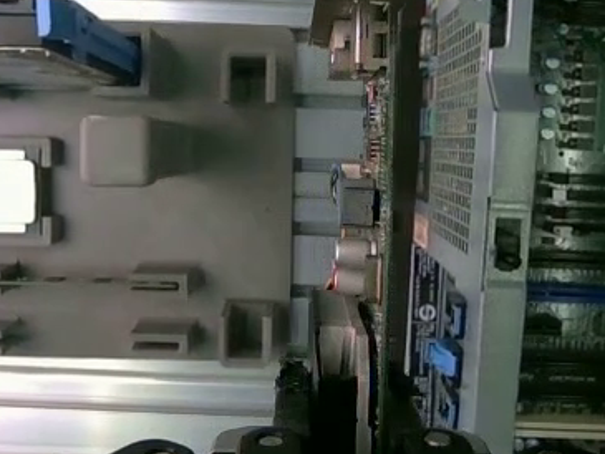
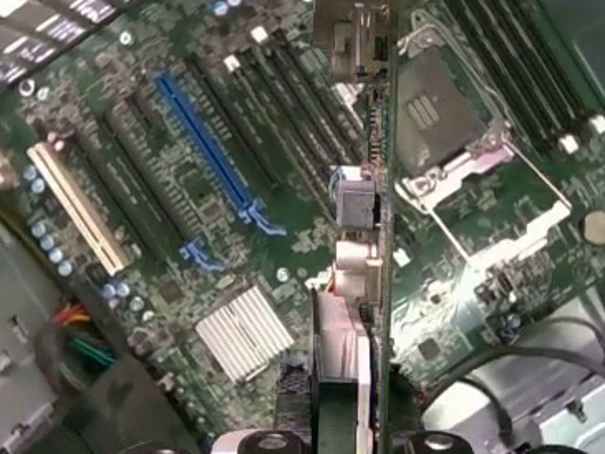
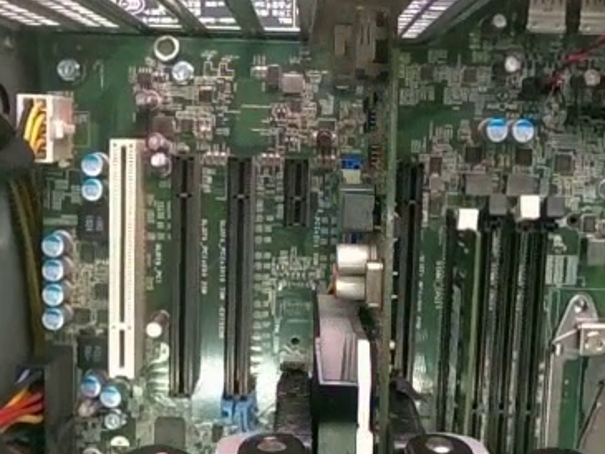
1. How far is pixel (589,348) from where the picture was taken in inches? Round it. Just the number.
9
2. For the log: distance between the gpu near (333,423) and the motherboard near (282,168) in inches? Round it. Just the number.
5
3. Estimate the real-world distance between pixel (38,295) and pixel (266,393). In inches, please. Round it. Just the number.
4
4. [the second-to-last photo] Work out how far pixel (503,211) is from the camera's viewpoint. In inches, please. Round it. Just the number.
15
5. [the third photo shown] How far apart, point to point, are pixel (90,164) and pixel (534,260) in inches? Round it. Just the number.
7
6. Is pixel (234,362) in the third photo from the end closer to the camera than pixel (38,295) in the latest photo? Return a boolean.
False
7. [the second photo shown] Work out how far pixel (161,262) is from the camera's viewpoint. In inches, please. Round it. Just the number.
15
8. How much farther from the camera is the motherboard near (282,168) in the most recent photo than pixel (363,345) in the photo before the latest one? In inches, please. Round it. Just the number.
4
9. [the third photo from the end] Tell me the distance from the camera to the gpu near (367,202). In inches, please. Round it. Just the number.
6
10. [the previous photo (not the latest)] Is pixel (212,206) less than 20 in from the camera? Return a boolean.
True
